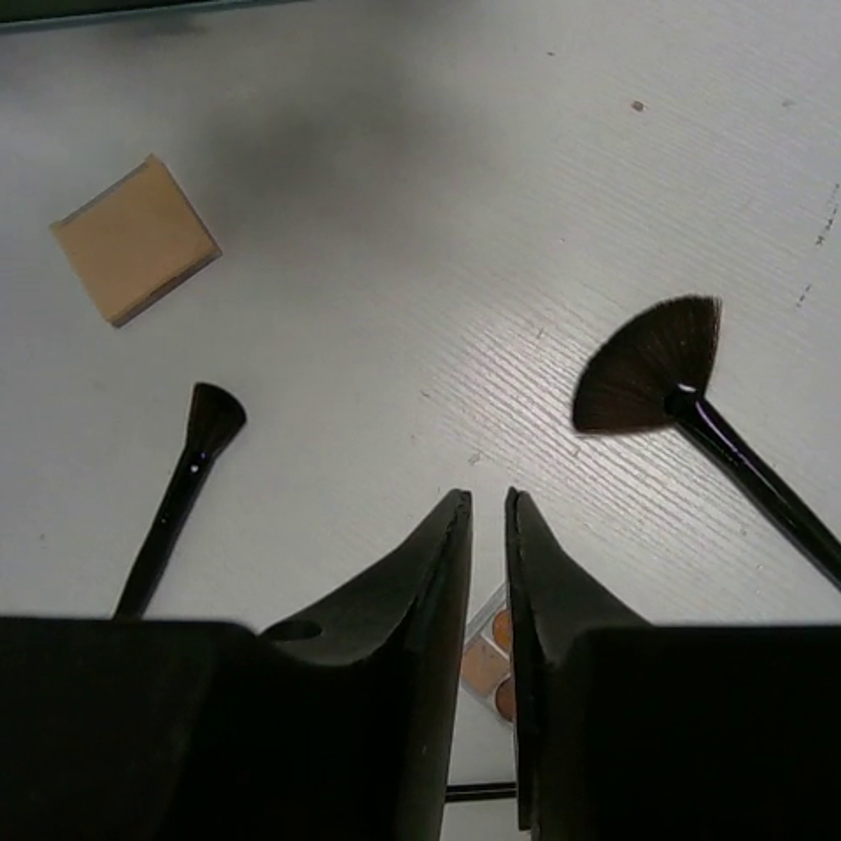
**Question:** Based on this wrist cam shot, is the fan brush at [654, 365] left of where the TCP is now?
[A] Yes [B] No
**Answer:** B

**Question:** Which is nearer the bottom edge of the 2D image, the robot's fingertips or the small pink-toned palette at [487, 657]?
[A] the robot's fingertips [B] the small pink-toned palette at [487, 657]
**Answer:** B

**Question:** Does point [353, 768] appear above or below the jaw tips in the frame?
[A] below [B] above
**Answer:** A

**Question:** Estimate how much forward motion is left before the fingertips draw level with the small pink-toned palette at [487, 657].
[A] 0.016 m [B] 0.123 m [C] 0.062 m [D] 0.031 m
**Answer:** D

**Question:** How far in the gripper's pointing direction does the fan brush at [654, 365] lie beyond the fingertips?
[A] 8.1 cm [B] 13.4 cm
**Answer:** B

